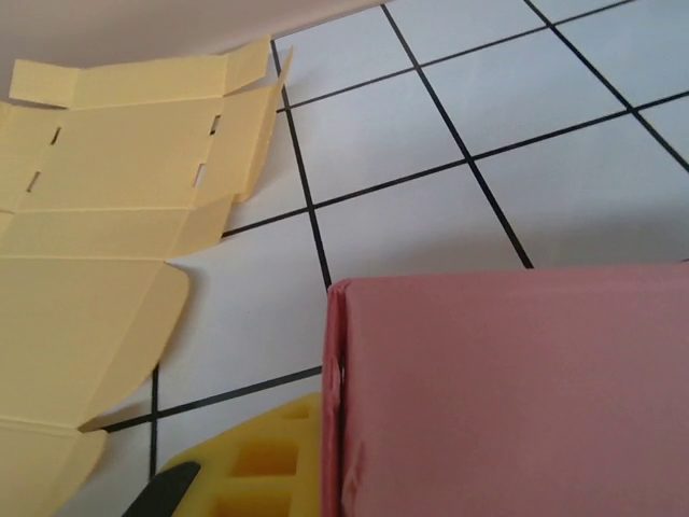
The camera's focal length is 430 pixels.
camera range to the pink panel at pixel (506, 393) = 4.9 centimeters
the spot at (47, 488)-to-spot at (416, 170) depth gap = 7.5 centimeters
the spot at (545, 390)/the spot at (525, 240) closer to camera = the spot at (545, 390)
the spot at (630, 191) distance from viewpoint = 22.2 centimeters
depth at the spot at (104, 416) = 21.5 centimeters
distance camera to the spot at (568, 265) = 20.7 centimeters
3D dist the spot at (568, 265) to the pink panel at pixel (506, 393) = 18.3 centimeters
